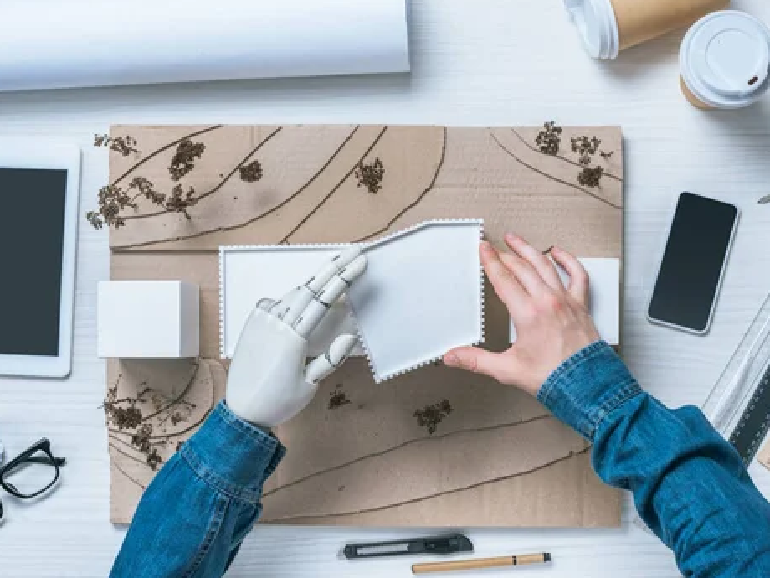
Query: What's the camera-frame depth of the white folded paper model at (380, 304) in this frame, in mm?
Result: Estimated at 1129 mm.
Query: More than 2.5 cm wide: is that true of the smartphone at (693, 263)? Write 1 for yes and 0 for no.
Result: 1
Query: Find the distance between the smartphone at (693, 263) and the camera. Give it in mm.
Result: Close to 1238 mm.
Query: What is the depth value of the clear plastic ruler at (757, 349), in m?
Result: Looks like 1.244 m.
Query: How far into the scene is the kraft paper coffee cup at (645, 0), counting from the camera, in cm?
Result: Around 119.4 cm.
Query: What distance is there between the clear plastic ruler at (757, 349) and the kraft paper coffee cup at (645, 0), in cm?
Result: 35.6 cm
